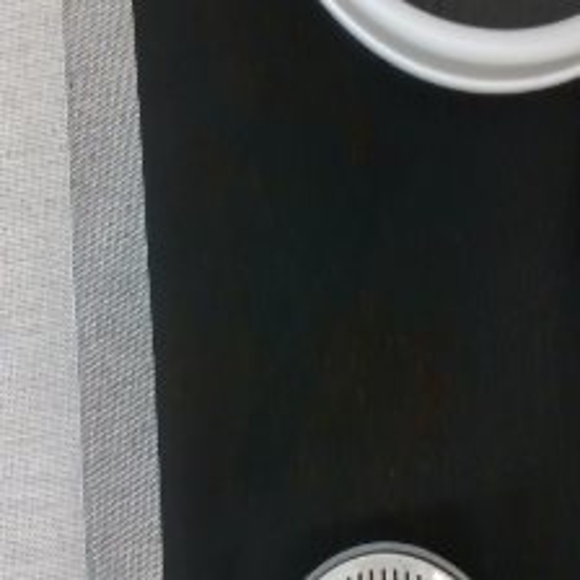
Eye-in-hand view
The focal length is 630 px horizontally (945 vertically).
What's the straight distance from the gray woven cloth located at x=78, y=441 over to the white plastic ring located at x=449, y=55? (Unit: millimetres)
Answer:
246 millimeters.
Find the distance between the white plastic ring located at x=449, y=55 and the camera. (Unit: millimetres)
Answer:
347 millimeters.
